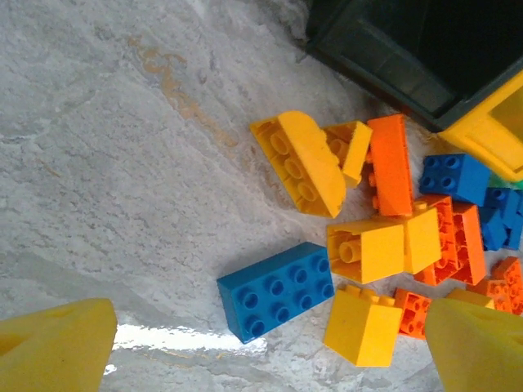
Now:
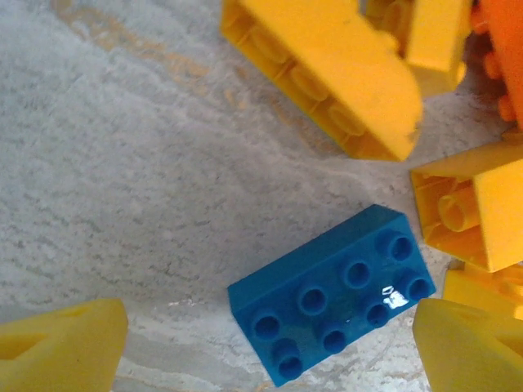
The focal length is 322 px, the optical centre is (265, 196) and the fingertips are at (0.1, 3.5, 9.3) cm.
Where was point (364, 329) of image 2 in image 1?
[297, 312]
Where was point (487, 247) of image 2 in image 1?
[362, 271]
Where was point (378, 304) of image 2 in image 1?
[308, 296]
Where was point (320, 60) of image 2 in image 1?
[308, 161]
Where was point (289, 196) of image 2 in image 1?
[263, 227]
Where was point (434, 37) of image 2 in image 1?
[354, 163]
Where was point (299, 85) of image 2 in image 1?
[286, 167]
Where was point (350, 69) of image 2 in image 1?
[319, 168]
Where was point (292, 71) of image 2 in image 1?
[286, 159]
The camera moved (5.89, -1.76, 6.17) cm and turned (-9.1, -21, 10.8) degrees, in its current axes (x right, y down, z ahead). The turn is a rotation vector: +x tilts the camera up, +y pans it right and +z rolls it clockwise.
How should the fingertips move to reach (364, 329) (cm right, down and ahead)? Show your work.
Match in image 1: (297, 312)
Lens distortion: small
With the camera's turn undone = (297, 312) rotated by (9.1, 21, -10.8) degrees = (441, 247)
Disparity in y = 247 - 329 = -82 px
Pixels from centre = 247 - 196 = 51 px
Depth = (focal length * move down - pixels from centre * move ahead) / disparity = (322 * (-1.76) - 51 * 6.17) / (-82) = (-566.72 - 314.67) / (-82) = -881.39 / (-82) = 10.7 cm
Right of the camera = (x - centre x) * depth / focal length = (364 - 265) * 10.7 / 322 = 3.3 cm
Down from the camera = (y - centre y) * depth / focal length = (329 - 196) * 10.7 / 322 = 4.4 cm
From the fingertips = (right, down, depth) - fingertips = (3.3, 4.4, 10.7) - (0.1, 3.5, 9.3) = (3.2, 0.9, 1.4) cm
Would closing now pinch that exact spot? maybe
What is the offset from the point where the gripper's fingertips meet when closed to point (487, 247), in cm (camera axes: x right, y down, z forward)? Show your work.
Match in image 1: (362, 271)
Lens distortion: small
With the camera's turn undone = (362, 271) rotated by (9.1, 21, -10.8) degrees = (521, 193)
Disparity in y = 193 - 247 = -54 px
Pixels from centre = 193 - 196 = -3 px
Depth = (focal length * move down - pixels from centre * move ahead) / disparity = (322 * (-1.76) - (-3) * 6.17) / (-54) = (-566.72 - (-18.51)) / (-54) = -548.21 / (-54) = 10.2 cm
Right of the camera = (x - centre x) * depth / focal length = (487 - 265) * 10.2 / 322 = 7.0 cm
Down from the camera = (y - centre y) * depth / focal length = (247 - 196) * 10.2 / 322 = 1.6 cm
From the fingertips = (right, down, depth) - fingertips = (7.0, 1.6, 10.2) - (0.1, 3.5, 9.3) = (6.9, -1.9, 0.9) cm
Would closing now pinch that exact spot? no
